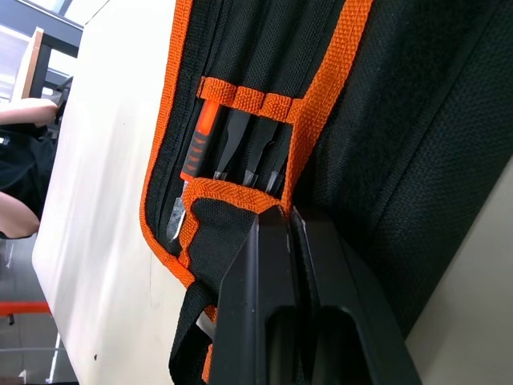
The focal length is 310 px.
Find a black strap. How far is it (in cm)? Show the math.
Pixel: (180, 366)
Edges: (176, 331), (208, 336)
Size in pixels = √((208 - 176)² + (336 - 331)²) = 32 px
Physical size ≈ 1.5 cm
Distance from the camera = focal length × physical size / size in pixels = 310 × 1.5 / 32 = 14.5 cm
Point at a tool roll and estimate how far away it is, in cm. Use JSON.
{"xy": [361, 111], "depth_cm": 8.5}
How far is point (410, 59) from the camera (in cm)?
7.9
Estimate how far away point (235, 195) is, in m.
0.13
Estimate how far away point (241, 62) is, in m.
0.13
